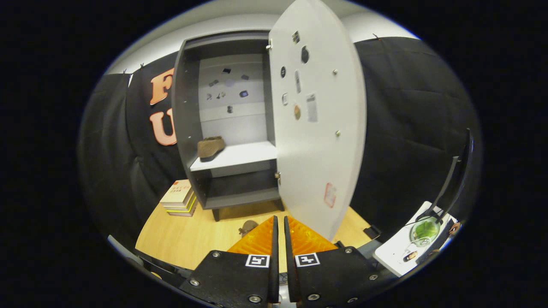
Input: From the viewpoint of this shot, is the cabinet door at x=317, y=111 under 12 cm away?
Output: No.
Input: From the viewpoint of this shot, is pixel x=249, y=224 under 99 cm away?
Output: Yes.
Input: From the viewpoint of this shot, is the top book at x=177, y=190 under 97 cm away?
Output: Yes.
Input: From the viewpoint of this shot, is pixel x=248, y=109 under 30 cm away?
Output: No.
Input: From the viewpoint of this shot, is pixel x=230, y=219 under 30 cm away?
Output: No.
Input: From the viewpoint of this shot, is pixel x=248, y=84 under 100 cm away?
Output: Yes.
